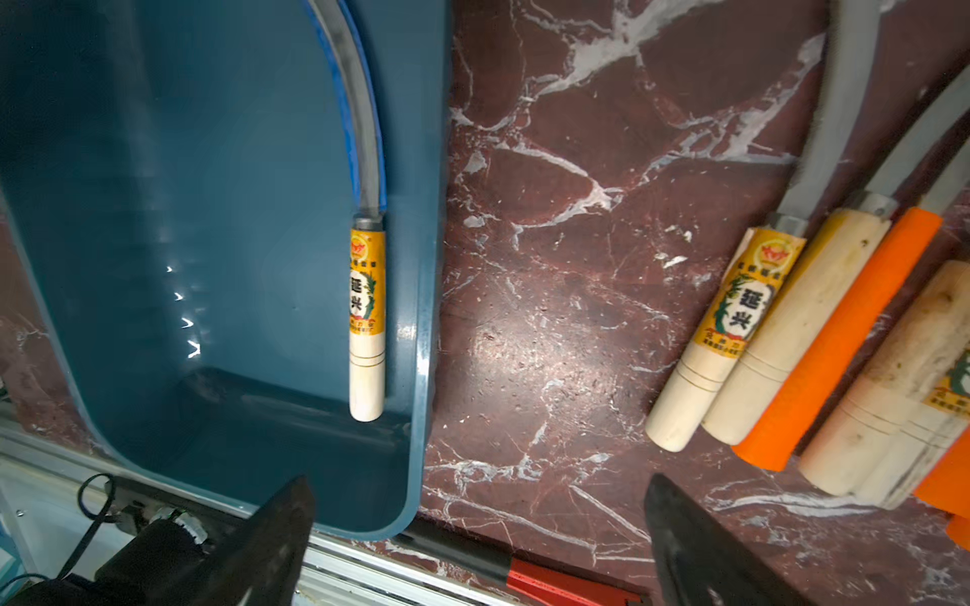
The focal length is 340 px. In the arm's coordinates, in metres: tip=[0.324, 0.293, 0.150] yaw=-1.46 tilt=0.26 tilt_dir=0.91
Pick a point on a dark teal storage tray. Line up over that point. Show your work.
Dark teal storage tray: at (177, 175)
Spot straight below the gripper: (519, 320)
Gap right in the picture ≈ -0.243 m
Gap up in the picture ≈ 0.085 m
Picture right, in the arm's axes = (cos(yaw), sin(yaw)) = (cos(-1.46), sin(-1.46)) = (0.111, -0.994)
Picture up, in the arm's axes = (-sin(yaw), cos(yaw)) = (0.994, 0.111)
Move = gap right × picture right + gap up × picture up = -0.243 × (0.111, -0.994) + 0.085 × (0.994, 0.111) = (0.058, 0.251) m
Target = tip + move = (0.324, 0.293) + (0.058, 0.251) = (0.382, 0.544) m
Length of the move = √(0.058² + 0.251²) = 0.258 m
Lined up to begin with (within 0.02 m)? 0.258 ≥ 0.02, so no
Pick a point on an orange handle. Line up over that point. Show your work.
Orange handle: at (766, 449)
Spot straight below the gripper: (519, 320)
Gap right in the picture ≈ 0.146 m
Gap up in the picture ≈ -0.057 m
Picture right, in the arm's axes = (cos(yaw), sin(yaw)) = (cos(-1.46), sin(-1.46)) = (0.111, -0.994)
Picture up, in the arm's axes = (-sin(yaw), cos(yaw)) = (0.994, 0.111)
Move = gap right × picture right + gap up × picture up = 0.146 × (0.111, -0.994) + (-0.057) × (0.994, 0.111) = (-0.040, -0.151) m
Target = tip + move = (0.324, 0.293) + (-0.040, -0.151) = (0.284, 0.142) m
Length of the move = √((-0.040)² + (-0.151)²) = 0.156 m
Lined up to begin with (within 0.02 m)? 0.156 ≥ 0.02, so no
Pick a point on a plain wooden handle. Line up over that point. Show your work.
Plain wooden handle: at (836, 255)
Spot straight below the gripper: (519, 320)
Gap right in the picture ≈ 0.150 m
Gap up in the picture ≈ 0.049 m
Picture right, in the arm's axes = (cos(yaw), sin(yaw)) = (cos(-1.46), sin(-1.46)) = (0.111, -0.994)
Picture up, in the arm's axes = (-sin(yaw), cos(yaw)) = (0.994, 0.111)
Move = gap right × picture right + gap up × picture up = 0.150 × (0.111, -0.994) + 0.049 × (0.994, 0.111) = (0.065, -0.144) m
Target = tip + move = (0.324, 0.293) + (0.065, -0.144) = (0.389, 0.149) m
Length of the move = √(0.065² + (-0.144)²) = 0.158 m
Lined up to begin with (within 0.02 m)? 0.158 ≥ 0.02, so no
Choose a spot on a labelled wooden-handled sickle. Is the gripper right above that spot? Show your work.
Labelled wooden-handled sickle: at (846, 443)
Spot straight below the gripper: (519, 320)
Gap right in the picture ≈ 0.182 m
Gap up in the picture ≈ -0.047 m
Picture right, in the arm's axes = (cos(yaw), sin(yaw)) = (cos(-1.46), sin(-1.46)) = (0.111, -0.994)
Picture up, in the arm's axes = (-sin(yaw), cos(yaw)) = (0.994, 0.111)
Move = gap right × picture right + gap up × picture up = 0.182 × (0.111, -0.994) + (-0.047) × (0.994, 0.111) = (-0.027, -0.186) m
Target = tip + move = (0.324, 0.293) + (-0.027, -0.186) = (0.297, 0.107) m
Length of the move = √((-0.027)² + (-0.186)²) = 0.188 m
Lined up (within 0.02 m)? 0.188 ≥ 0.02, so no
